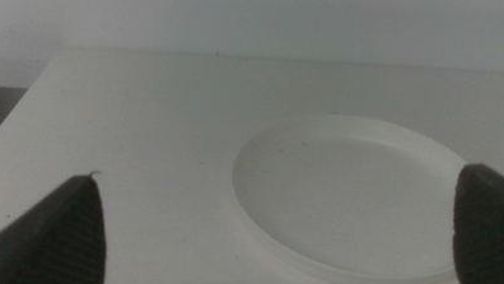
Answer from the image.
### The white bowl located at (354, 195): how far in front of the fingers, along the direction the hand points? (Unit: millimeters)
271 mm

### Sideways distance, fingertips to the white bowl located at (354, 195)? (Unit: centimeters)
6.7 cm right

